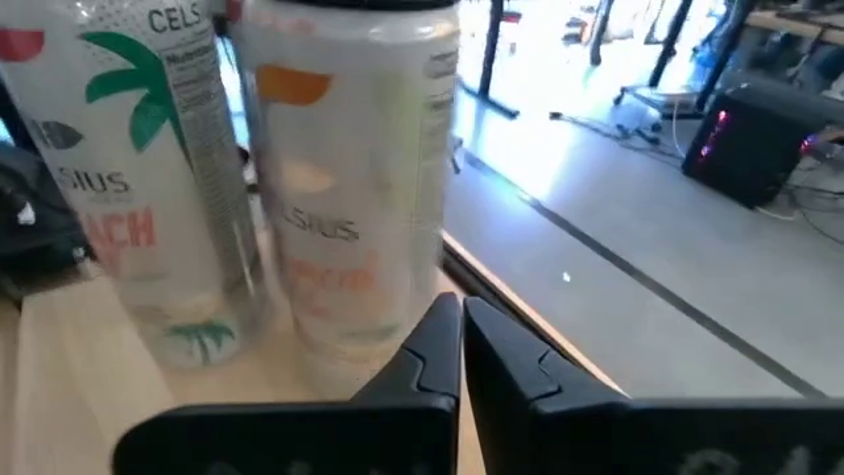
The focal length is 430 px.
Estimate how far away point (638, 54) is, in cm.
362.6
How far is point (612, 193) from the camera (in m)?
2.31
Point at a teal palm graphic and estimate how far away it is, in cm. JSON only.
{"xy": [145, 77], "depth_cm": 11.9}
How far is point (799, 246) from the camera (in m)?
2.04
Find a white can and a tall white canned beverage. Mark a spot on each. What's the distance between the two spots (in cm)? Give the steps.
White can: pixel (350, 60), depth ≈ 9.4 cm
Tall white canned beverage: pixel (110, 70), depth ≈ 11.3 cm
Gap in the image plane ≈ 6.8 cm
Depth gap = 11.3 - 9.4 = 1.9 cm
Total distance = sqrt(gap in the image plane^2 + depth gap^2) = sqrt(6.8^2 + 1.9^2) = 7.1 cm
